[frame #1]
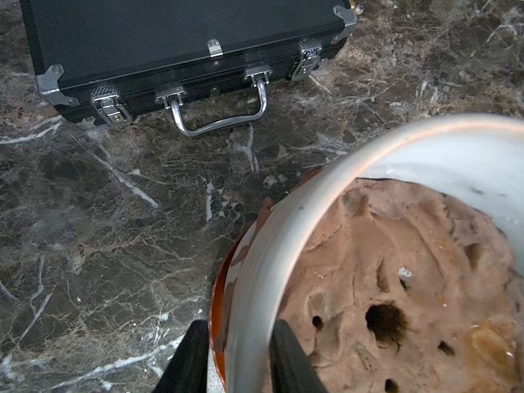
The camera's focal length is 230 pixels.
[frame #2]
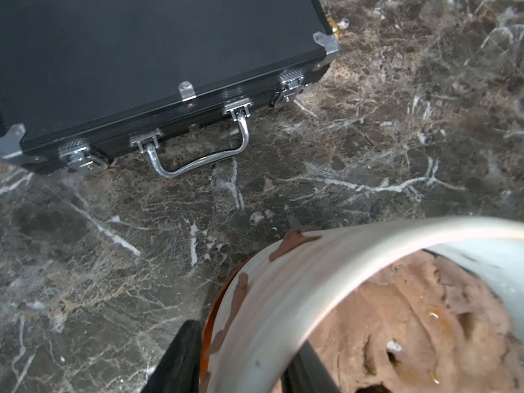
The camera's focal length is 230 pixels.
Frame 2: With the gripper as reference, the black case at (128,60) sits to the left.
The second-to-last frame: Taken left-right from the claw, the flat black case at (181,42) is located 2.0 inches left.
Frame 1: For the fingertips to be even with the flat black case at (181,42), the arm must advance 7.0 inches.
